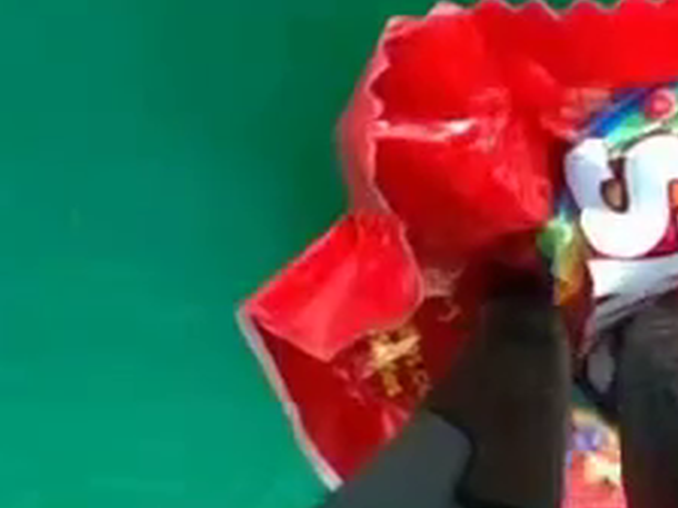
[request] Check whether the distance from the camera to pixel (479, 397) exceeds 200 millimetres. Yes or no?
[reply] No.
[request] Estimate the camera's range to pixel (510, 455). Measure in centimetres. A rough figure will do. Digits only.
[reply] 7
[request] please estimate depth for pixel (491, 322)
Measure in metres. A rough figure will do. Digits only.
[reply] 0.09
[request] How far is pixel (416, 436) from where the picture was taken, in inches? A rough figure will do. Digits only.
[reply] 3
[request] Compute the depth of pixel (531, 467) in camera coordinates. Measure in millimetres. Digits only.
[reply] 66
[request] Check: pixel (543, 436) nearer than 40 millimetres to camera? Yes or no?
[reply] No.
